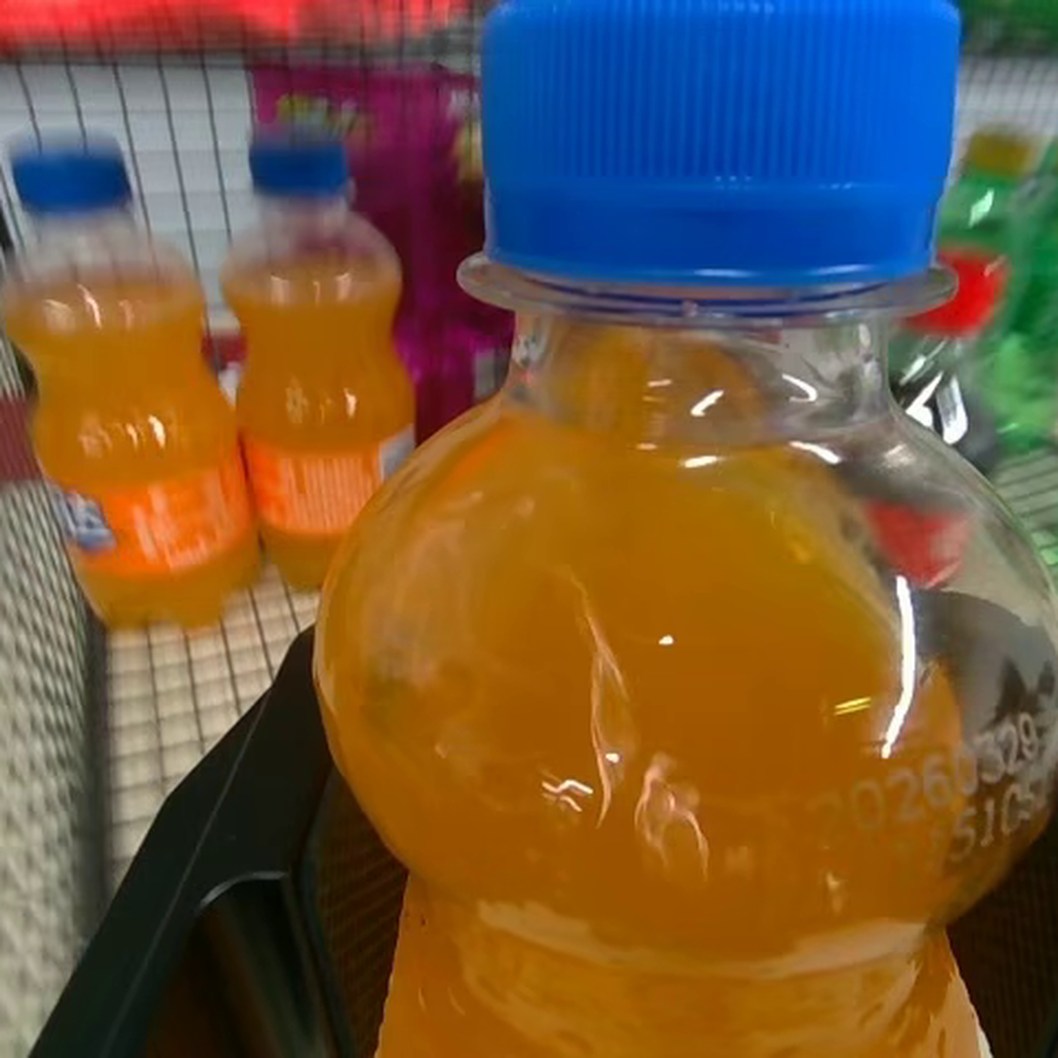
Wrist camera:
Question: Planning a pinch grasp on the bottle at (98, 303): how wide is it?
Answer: 5.5 centimeters.

